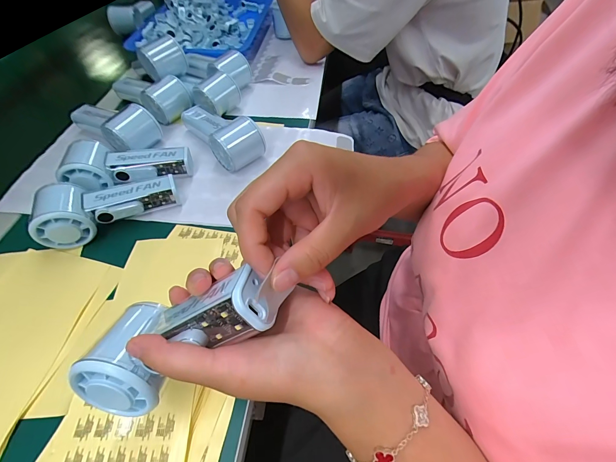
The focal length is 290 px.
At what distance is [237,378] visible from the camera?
5.77 inches

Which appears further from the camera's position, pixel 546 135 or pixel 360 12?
pixel 360 12

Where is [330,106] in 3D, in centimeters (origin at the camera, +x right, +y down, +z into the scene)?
(6.5, -35.6, 83.4)

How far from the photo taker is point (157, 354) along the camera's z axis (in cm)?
15.5

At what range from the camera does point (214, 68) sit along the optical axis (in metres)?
0.493

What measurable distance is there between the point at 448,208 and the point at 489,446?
0.150 meters

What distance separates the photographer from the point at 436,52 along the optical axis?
0.550m

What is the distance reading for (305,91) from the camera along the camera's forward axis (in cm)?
54.6

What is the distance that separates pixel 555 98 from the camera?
0.580 ft

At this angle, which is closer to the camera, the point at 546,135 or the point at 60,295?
the point at 546,135

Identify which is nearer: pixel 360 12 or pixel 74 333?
pixel 74 333

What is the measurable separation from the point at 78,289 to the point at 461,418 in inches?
14.78

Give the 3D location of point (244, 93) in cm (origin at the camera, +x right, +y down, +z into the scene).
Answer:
(-11.4, -24.7, 52.4)

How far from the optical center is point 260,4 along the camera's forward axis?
75.2cm

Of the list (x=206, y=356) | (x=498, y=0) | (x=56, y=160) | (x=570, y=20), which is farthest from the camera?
(x=498, y=0)

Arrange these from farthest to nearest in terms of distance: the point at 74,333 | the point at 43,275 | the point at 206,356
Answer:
the point at 43,275 → the point at 74,333 → the point at 206,356

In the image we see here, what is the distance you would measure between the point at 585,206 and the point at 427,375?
217mm

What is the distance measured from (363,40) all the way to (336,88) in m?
0.423

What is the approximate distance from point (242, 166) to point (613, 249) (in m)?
0.369

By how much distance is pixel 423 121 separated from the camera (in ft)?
2.235

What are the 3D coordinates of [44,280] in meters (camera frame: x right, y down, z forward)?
(-0.291, 0.056, 0.320)

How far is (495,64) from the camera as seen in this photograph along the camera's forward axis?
0.627 meters
